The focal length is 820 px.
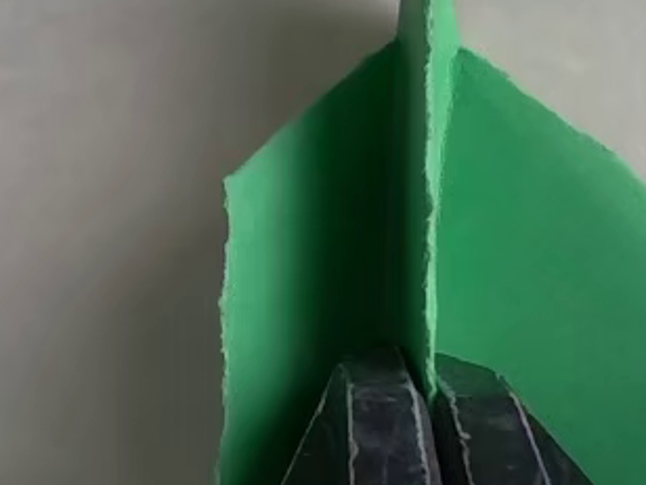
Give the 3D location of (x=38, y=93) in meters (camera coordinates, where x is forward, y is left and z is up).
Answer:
(0.126, 0.043, 0.022)

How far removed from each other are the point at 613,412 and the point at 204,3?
88mm

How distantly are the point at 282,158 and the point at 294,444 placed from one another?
33 millimetres

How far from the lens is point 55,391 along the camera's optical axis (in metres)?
0.105

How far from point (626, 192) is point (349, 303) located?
5.2cm

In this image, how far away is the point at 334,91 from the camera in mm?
103

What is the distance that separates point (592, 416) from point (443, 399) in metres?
0.044

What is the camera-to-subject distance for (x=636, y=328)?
11.6 cm

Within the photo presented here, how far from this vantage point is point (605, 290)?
0.118 metres

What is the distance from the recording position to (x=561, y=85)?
5.24 inches

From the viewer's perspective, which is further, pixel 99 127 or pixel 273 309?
pixel 99 127

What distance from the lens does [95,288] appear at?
112mm

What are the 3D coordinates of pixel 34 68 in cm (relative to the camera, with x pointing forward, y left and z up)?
(12.8, 4.4, 2.7)

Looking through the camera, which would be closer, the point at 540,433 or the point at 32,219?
the point at 540,433

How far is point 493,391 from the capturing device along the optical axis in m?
0.077

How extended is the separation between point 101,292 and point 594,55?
87 millimetres

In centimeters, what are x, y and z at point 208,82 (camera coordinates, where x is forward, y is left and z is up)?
(12.8, 1.7, 2.4)

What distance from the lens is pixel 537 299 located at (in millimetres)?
115

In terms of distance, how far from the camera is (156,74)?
0.128 metres

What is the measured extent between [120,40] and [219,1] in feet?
0.055

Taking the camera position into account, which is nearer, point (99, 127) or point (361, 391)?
point (361, 391)
